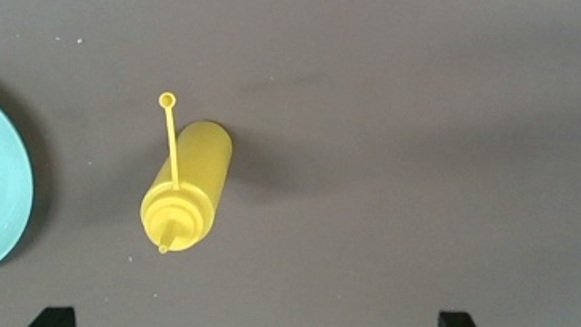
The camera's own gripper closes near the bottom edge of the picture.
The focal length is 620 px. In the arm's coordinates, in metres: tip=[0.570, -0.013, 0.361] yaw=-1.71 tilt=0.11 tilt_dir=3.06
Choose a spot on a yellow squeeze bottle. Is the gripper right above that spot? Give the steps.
Yellow squeeze bottle: at (181, 200)
Going straight down, the gripper lands at: (283, 76)
Offset right in the picture ≈ -0.063 m
Offset up in the picture ≈ -0.051 m
Picture right, in the arm's axes = (cos(yaw), sin(yaw)) = (cos(-1.71), sin(-1.71)) = (-0.139, -0.990)
Picture up, in the arm's axes = (-sin(yaw), cos(yaw)) = (0.990, -0.139)
Move = offset right × picture right + offset up × picture up = -0.063 × (-0.139, -0.990) + (-0.051) × (0.990, -0.139) = (-0.042, 0.069) m
New position = tip + move = (0.570, -0.013) + (-0.042, 0.069) = (0.528, 0.056) m
Length of the move = √((-0.042)² + 0.069²) = 0.081 m
Lined up (within 0.02 m)? 0.081 ≥ 0.02, so no
